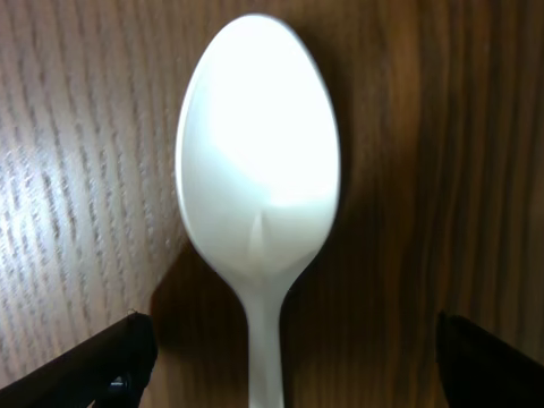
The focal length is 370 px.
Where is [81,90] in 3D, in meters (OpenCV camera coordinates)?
(-0.046, -0.027, 0.090)

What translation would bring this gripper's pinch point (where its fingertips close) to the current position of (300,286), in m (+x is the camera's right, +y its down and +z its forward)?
(0.004, -0.010, 0.012)

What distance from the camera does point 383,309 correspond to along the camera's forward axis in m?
0.113

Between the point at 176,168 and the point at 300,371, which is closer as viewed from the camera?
the point at 176,168

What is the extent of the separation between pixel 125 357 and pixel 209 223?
0.035 metres

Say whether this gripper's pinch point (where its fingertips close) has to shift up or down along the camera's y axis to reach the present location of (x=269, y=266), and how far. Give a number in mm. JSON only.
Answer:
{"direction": "up", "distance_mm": 17}

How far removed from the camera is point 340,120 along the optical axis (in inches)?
3.92

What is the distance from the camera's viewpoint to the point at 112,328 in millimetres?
83

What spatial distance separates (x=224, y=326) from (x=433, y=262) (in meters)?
0.066

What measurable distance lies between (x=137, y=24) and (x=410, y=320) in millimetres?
113

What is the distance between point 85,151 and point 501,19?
0.387 feet

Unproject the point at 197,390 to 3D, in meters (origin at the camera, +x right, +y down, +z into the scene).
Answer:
(-0.022, 0.055, 0.110)

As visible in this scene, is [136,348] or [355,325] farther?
[355,325]

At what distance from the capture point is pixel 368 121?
0.101 meters

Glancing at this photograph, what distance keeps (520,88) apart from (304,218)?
0.250 feet

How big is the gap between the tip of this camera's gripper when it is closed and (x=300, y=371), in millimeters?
26

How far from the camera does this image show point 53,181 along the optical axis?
0.094m

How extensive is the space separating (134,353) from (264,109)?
0.215 feet

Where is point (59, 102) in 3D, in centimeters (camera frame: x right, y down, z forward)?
(-5.1, -2.4, 9.0)

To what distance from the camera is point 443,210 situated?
0.109 metres

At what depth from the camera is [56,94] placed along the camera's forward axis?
0.296ft

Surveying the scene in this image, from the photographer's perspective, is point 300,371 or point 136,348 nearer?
point 136,348

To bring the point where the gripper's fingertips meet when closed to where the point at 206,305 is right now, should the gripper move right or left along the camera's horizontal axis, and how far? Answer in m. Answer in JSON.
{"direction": "left", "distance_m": 0.022}

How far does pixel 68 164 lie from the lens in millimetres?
94

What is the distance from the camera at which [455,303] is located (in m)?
0.116
